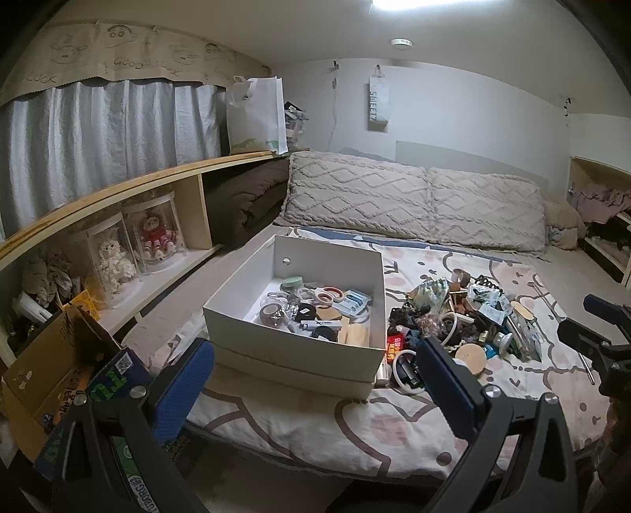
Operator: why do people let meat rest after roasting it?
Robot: resting helps the meat hold on to its juices when you slice it.
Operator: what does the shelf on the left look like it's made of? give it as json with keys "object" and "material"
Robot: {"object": "shelf on the left", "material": "wood"}
Operator: Could you estimate how far the spot at pixel (x=289, y=105) is from the camera, in centimetres? Leave out the unit.
Robot: 95.5
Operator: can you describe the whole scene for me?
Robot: it's a bedroom with an open white box and a pile of mixed small items sitting on a patterned bed cover. behind them are big textured cushions against a pale wall, and on the left there's a wooden shelf with two dolls in clear cases below grey curtains. dark gripper parts show along the bottom and right edges.
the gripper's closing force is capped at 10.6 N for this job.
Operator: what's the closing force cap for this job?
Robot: the closing force is capped at 10.6 N.
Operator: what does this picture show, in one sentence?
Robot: a wide view of a bed with a white box of small items and a messy heap of odds and ends next to it, seen past some dark gripper jaws.
Operator: How far off is the spot at pixel (x=474, y=324) from the open white cardboard box at (x=299, y=347), in centimetres? Leave out the unit.
Robot: 35.1
